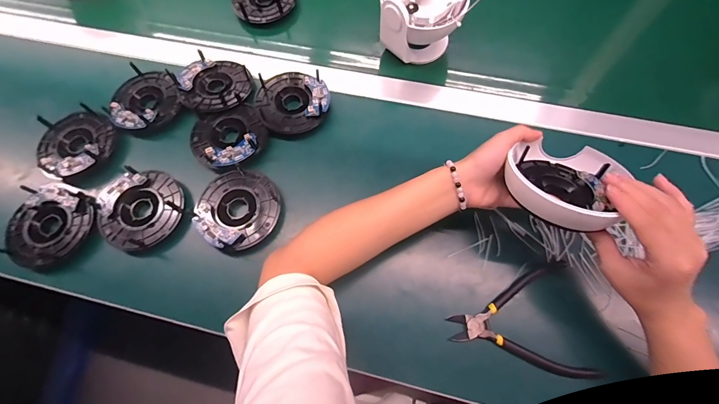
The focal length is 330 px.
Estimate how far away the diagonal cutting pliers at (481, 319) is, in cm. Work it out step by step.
Opposite edges: (445, 319), (603, 376)
Real size across the line of sight ≈ 18.3 cm
Size in the image = √((603 − 445)² + (376 − 319)²) = 168 px
Depth = focal length × real size / size in the image = 330 × 18.3 / 168 = 35.9 cm
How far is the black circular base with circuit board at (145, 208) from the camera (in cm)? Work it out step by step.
Opposite edges: (95, 203), (184, 203)
Real size across the line of sight ≈ 11.2 cm
Size in the image = 184 − 95 = 89 px
Depth = focal length × real size / size in the image = 330 × 11.2 / 89 = 41.5 cm
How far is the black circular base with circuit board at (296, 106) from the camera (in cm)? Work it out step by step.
Opposite edges: (253, 103), (330, 102)
Real size across the line of sight ≈ 10.6 cm
Size in the image = √((330 − 253)² + (103 − 102)²) = 77 px
Depth = focal length × real size / size in the image = 330 × 10.6 / 77 = 45.4 cm
